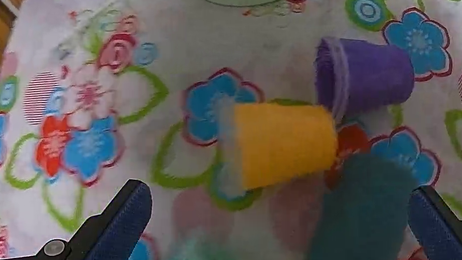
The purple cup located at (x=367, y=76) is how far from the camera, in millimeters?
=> Close to 229 mm.
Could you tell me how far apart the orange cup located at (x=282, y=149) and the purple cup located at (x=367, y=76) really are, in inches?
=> That's roughly 3.4 in.
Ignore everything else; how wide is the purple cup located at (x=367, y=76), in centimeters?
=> I'd estimate 5.8 cm.
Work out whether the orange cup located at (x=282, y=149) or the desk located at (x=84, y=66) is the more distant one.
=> The desk is deeper.
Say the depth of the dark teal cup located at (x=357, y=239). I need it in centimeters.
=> It's 18.8 cm away.
